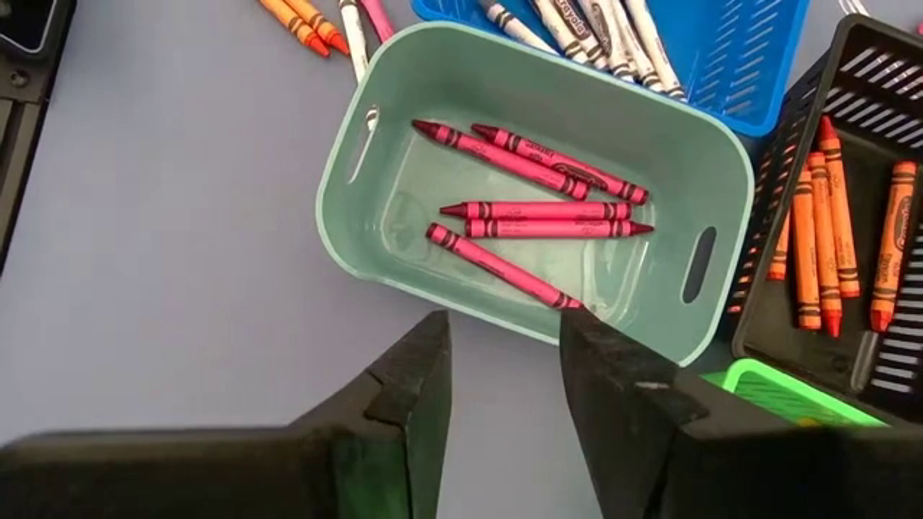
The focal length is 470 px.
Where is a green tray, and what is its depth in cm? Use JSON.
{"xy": [453, 77], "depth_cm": 20.6}
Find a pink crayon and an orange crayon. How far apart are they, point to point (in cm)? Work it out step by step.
Pink crayon: at (521, 166), depth ≈ 22.6 cm
Orange crayon: at (828, 280), depth ≈ 22.7 cm
Difference in the image plane ≈ 16.0 cm
Depth difference = 22.7 − 22.6 = 0.1 cm
Distance = √(difference in the image plane² + depth difference²) = √(16.0² + 0.1²) = 16.0 cm
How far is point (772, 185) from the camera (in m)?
0.198
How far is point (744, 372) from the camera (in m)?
0.177
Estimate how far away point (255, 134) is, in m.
0.233
